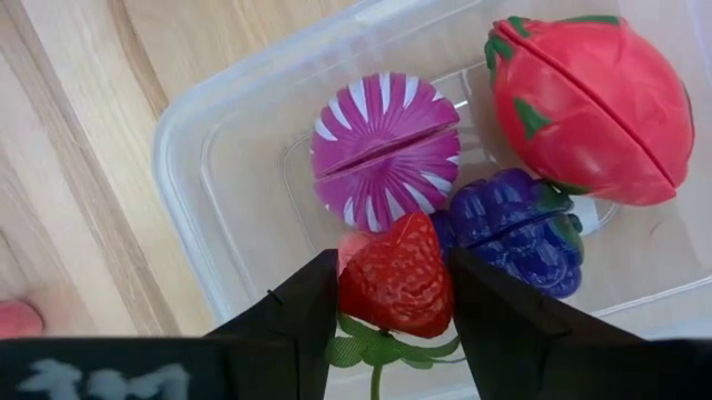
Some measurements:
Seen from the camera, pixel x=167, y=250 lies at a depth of 17.7 centimeters.
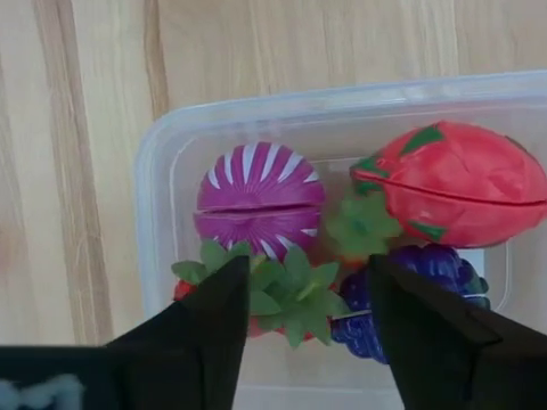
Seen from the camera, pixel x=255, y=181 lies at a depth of 14.3 centimeters.
